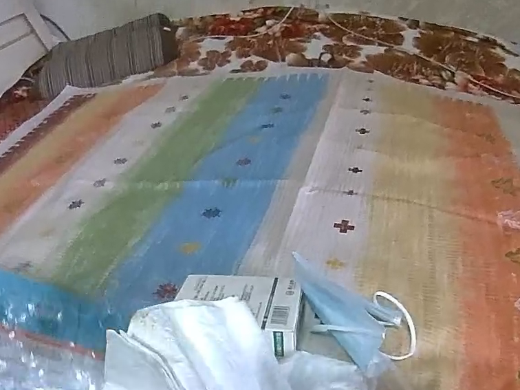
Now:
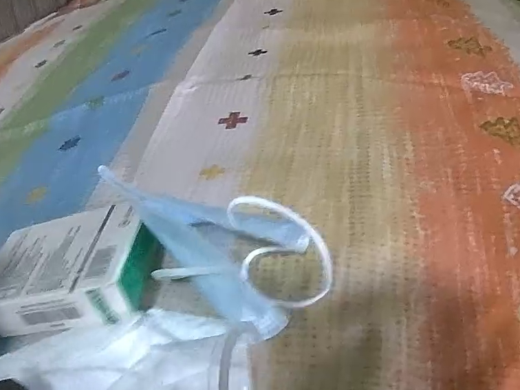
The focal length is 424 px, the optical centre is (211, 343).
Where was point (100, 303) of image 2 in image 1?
[277, 341]
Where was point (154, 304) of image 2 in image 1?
[301, 347]
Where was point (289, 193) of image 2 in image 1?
[388, 288]
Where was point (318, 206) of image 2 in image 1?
[405, 300]
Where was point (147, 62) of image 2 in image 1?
[266, 156]
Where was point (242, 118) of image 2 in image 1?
[351, 226]
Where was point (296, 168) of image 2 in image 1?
[390, 271]
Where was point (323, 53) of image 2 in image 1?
[404, 182]
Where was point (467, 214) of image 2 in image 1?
[491, 315]
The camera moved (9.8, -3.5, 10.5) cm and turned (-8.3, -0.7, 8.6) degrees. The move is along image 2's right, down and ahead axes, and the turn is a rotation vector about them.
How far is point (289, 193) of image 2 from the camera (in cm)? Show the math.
Match in image 1: (388, 288)
Lens distortion: too large to triangulate
Depth ≈ 21.4 cm
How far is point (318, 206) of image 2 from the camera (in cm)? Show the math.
Match in image 1: (405, 300)
Lens distortion: too large to triangulate
Depth ≈ 20.5 cm
